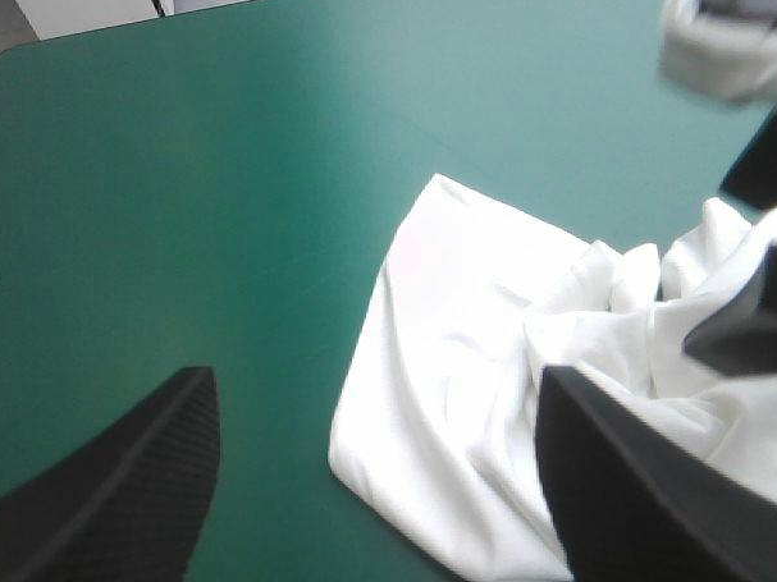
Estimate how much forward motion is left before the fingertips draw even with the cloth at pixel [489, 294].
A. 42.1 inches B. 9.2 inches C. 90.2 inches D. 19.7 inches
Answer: B
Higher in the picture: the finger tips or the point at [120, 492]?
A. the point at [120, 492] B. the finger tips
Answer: B
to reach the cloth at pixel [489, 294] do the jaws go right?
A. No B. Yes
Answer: B
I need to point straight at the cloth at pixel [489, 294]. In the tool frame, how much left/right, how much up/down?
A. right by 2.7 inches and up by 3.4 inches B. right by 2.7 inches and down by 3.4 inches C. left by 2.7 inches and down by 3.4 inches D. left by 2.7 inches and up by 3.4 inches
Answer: B
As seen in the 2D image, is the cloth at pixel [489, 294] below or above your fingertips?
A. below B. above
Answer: B
